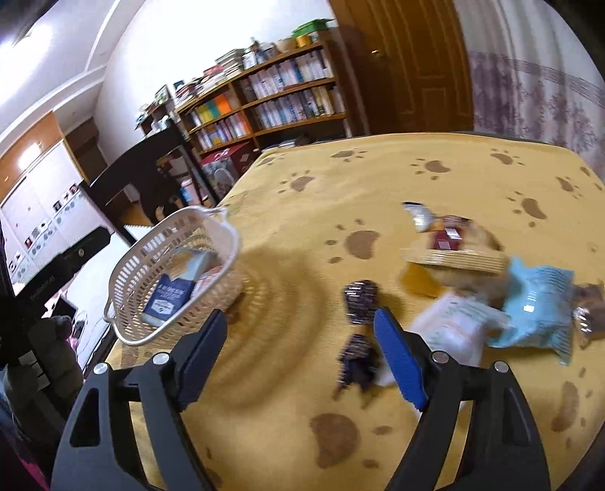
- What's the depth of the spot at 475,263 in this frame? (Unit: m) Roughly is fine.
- Depth: 0.11 m.
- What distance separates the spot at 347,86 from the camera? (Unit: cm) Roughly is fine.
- 124 cm.
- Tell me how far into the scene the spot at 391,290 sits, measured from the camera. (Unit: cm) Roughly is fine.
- It's about 20 cm away.
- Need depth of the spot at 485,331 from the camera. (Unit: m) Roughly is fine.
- Roughly 0.11 m from the viewpoint.
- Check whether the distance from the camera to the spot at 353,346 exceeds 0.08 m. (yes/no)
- yes
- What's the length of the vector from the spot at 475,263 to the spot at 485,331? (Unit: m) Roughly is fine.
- Somewhere around 0.05 m.
